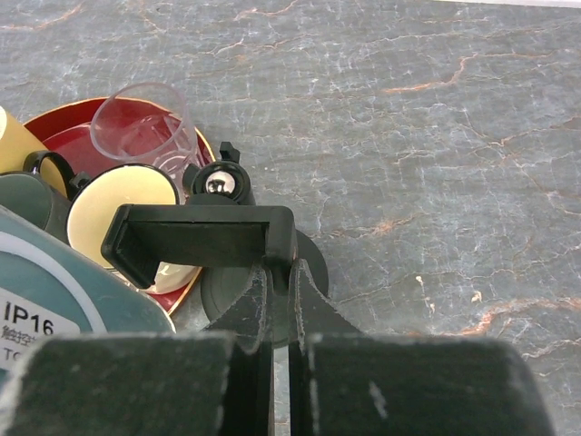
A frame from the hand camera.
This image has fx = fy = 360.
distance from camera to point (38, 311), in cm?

9.2 cm

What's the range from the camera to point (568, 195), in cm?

32.7 cm

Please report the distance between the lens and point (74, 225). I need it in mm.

265 mm

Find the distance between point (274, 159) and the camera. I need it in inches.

14.9 in

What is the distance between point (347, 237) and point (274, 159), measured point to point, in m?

0.116 m

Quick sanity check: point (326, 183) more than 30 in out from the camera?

nope

